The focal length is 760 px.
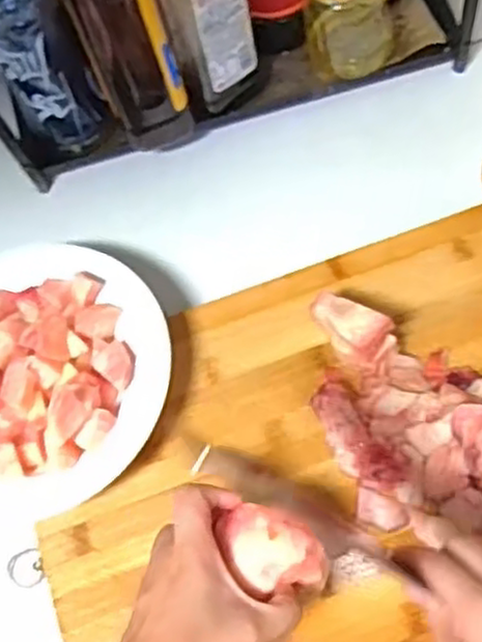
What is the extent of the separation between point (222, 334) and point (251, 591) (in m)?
0.223

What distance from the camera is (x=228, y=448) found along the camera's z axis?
55.8 centimetres

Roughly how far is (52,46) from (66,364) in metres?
0.231

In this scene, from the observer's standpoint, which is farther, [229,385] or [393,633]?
[229,385]

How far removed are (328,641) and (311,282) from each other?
0.880ft

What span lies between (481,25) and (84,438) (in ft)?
1.612

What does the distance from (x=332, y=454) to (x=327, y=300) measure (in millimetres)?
114

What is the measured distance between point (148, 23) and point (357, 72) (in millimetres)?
199

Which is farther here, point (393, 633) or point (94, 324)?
point (94, 324)

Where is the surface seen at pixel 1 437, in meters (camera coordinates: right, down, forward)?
(-0.169, 0.084, 0.559)

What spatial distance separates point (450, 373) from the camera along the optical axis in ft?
1.831

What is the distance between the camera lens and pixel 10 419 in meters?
0.551

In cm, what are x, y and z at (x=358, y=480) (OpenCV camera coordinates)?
(8.6, 11.7, 54.0)

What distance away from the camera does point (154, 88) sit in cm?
59.9

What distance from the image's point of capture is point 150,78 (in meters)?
0.593

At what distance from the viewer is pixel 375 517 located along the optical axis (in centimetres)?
52.7

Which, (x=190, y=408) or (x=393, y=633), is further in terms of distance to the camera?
(x=190, y=408)

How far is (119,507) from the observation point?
56.0 centimetres

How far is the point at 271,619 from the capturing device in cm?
42.0

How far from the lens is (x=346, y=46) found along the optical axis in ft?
2.160

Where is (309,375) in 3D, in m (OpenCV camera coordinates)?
(0.053, 0.043, 0.572)
